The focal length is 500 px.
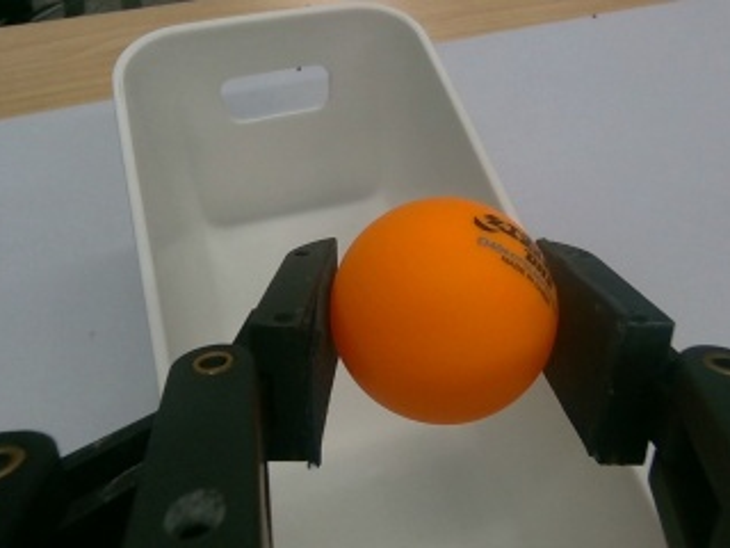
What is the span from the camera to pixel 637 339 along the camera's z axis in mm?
72

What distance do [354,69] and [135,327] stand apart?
14.8 centimetres

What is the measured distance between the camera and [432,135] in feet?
0.576

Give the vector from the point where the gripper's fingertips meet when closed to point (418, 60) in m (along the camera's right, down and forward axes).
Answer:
(0.004, -0.076, 0.059)

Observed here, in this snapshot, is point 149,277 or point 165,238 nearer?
point 149,277

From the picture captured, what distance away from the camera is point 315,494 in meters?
0.196

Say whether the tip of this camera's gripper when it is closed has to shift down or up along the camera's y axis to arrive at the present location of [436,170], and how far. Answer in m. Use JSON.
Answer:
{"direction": "up", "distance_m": 0.039}

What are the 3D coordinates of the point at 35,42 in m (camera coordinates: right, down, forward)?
(-0.207, -0.146, 0.318)

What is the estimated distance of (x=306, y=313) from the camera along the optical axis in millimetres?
80

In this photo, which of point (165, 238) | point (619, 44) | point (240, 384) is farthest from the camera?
point (619, 44)

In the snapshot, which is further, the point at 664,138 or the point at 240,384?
the point at 664,138

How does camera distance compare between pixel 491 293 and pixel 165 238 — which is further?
pixel 165 238

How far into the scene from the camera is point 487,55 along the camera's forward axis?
1.012ft

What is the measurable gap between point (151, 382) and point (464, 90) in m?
0.232

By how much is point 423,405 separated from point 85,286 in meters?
0.209

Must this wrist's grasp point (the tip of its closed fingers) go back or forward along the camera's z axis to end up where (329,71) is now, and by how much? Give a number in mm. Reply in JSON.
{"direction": "forward", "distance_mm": 79}

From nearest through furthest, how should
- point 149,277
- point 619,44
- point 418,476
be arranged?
point 149,277 → point 418,476 → point 619,44

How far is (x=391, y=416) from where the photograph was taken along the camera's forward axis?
21.0 cm

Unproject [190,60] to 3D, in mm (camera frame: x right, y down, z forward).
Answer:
(-61, -74, 175)

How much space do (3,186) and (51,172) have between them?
0.024 metres

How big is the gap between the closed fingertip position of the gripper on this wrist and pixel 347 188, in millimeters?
141

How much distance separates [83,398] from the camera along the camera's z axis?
215 millimetres

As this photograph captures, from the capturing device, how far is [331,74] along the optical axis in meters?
0.191

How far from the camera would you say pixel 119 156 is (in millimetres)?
272

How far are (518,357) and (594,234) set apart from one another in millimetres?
194

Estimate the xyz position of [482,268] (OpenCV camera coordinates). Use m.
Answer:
(0.019, -0.001, 0.081)

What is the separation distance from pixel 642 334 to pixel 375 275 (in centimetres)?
4.2
